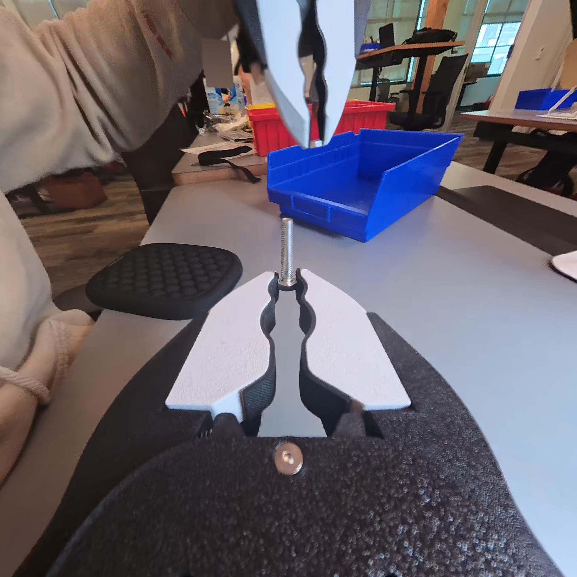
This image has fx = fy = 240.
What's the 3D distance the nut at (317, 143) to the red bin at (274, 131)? Around 599 mm
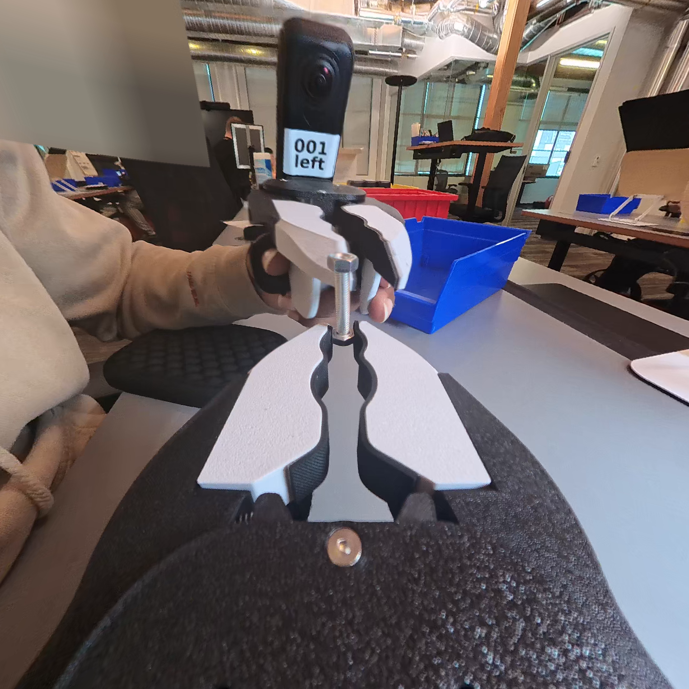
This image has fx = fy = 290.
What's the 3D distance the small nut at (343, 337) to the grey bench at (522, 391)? Around 251 mm
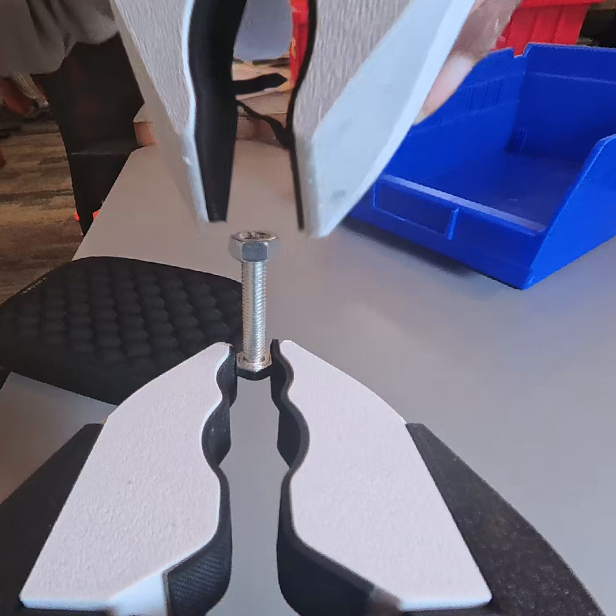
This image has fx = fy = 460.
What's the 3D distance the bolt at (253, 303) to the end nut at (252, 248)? Around 14 mm
